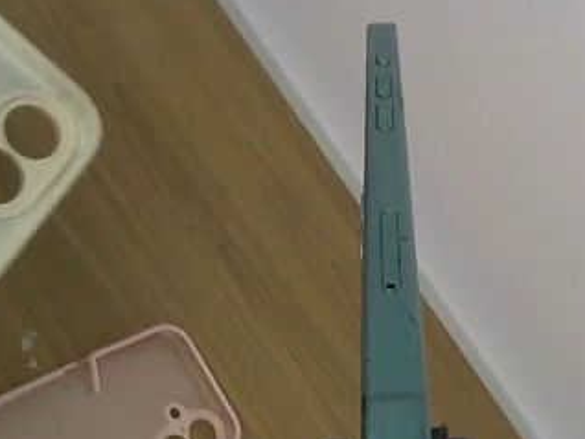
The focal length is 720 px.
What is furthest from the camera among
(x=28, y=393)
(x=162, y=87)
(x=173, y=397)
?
(x=162, y=87)

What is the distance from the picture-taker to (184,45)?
0.514 m

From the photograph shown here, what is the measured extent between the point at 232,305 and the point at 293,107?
19.8cm

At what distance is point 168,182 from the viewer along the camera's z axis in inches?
17.54

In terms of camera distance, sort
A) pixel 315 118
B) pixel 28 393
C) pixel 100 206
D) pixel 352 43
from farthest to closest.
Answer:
pixel 315 118 > pixel 352 43 > pixel 100 206 > pixel 28 393

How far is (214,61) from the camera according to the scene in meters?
0.523

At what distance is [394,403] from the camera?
0.276 feet

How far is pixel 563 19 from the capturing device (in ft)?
1.382

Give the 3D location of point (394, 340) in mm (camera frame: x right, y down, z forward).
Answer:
(13, 16, 92)

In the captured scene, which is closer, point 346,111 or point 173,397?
point 173,397

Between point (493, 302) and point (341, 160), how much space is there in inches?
6.29

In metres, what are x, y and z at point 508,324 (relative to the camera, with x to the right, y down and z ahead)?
(0.161, 0.078, 0.522)

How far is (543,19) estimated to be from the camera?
1.411 feet

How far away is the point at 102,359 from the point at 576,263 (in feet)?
1.001

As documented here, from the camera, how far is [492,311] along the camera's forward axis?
0.527 metres

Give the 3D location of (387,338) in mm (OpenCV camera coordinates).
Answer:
(12, 15, 92)

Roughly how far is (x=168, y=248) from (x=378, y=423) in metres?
0.348

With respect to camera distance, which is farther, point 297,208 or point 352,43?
point 352,43

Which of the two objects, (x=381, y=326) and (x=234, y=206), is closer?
(x=381, y=326)

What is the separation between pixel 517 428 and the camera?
1.725 feet

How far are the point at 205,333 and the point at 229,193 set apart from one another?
0.100 m

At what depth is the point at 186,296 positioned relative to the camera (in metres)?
0.412

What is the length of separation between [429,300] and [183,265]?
8.28 inches
